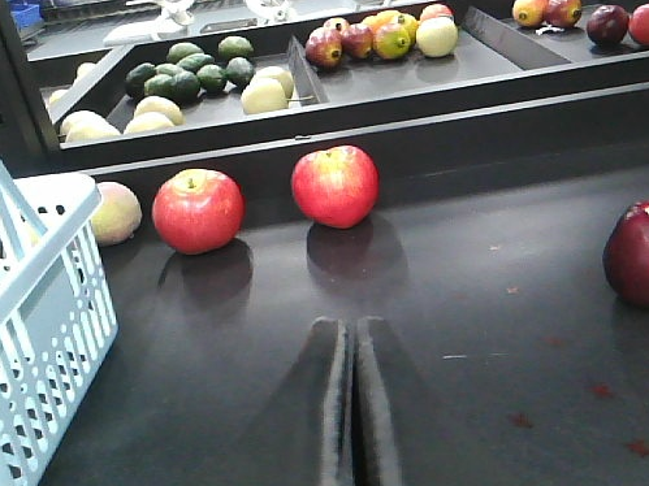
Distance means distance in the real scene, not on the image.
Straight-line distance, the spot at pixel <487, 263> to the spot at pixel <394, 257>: 0.096 m.
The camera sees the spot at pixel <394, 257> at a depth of 0.672 m.
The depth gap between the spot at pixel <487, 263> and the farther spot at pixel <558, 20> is 0.741 m.
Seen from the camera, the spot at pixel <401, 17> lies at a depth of 1.418 m.
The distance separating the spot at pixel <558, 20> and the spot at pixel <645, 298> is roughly 1.045 m.
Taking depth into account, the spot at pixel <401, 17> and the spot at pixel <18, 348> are 1.195 m apart.
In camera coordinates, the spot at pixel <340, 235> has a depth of 0.734 m.
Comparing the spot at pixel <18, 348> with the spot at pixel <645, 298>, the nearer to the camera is the spot at pixel <18, 348>.
